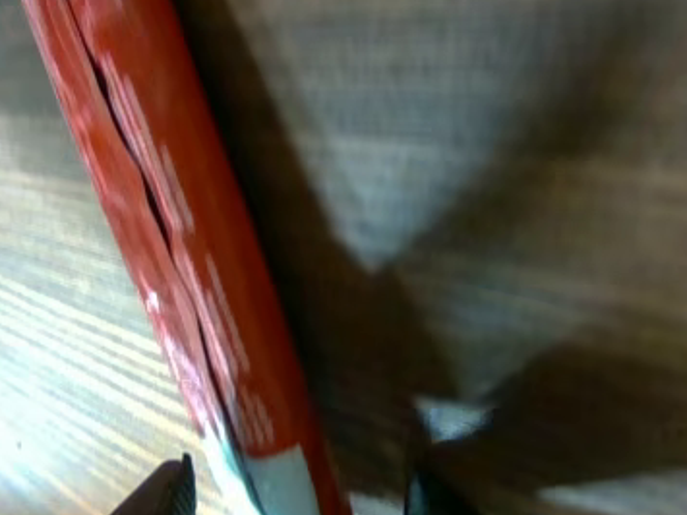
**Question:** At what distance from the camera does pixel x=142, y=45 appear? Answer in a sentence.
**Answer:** It's roughly 7.8 centimeters from the lens.

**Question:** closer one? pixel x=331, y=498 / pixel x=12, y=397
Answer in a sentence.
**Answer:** Pixel x=331, y=498 is nearer.

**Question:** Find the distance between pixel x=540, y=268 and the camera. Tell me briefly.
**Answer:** 6.8 centimeters or so.

